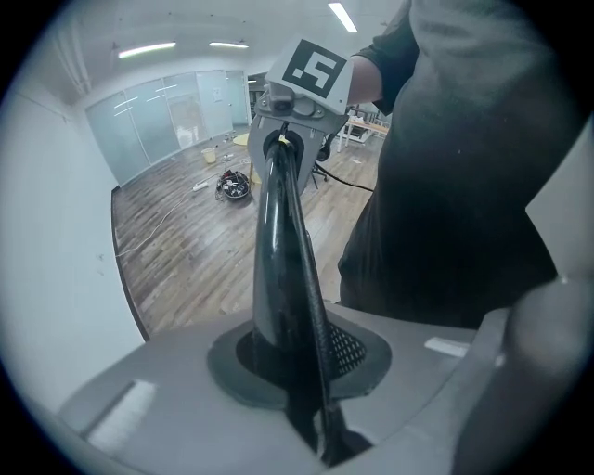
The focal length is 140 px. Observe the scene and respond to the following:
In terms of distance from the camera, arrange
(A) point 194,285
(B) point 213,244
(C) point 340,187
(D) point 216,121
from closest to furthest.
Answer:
(A) point 194,285, (B) point 213,244, (C) point 340,187, (D) point 216,121

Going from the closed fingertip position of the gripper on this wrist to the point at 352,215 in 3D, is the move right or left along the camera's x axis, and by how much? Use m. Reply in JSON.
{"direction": "right", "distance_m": 0.637}

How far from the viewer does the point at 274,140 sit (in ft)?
0.492

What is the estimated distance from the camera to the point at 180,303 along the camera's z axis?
824 millimetres

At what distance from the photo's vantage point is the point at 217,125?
3679 millimetres

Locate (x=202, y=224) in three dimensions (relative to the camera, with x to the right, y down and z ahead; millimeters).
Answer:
(-971, -94, 1329)

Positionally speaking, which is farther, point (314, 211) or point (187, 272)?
point (314, 211)

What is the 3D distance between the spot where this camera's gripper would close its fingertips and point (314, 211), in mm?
1460

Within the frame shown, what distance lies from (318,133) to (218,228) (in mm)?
1409

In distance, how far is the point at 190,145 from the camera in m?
3.282

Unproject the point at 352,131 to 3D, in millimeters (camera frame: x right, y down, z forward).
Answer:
(1801, -3226, 3650)

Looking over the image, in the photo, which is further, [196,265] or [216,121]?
[216,121]

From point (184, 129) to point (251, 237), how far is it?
14.631 ft

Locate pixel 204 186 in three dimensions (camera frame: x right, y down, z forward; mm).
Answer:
(-1307, -682, 1780)

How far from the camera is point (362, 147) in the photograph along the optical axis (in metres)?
3.245

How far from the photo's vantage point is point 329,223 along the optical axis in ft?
4.655

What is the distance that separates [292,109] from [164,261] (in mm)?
1569

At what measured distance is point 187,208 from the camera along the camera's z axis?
1492 millimetres

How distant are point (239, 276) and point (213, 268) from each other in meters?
0.253

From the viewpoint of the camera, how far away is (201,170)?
7.043 ft

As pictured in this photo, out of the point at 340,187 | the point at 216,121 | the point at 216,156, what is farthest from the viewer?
the point at 216,121

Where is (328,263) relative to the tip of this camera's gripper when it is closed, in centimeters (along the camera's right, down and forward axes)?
(26.6, 19.6, 101.6)

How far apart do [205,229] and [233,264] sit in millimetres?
549

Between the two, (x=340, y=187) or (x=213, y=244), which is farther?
(x=340, y=187)

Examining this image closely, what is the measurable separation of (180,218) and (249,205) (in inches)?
33.38

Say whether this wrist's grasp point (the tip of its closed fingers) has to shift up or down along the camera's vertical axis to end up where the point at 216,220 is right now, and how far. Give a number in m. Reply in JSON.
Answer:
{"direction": "up", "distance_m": 0.197}

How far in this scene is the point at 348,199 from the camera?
1690 mm
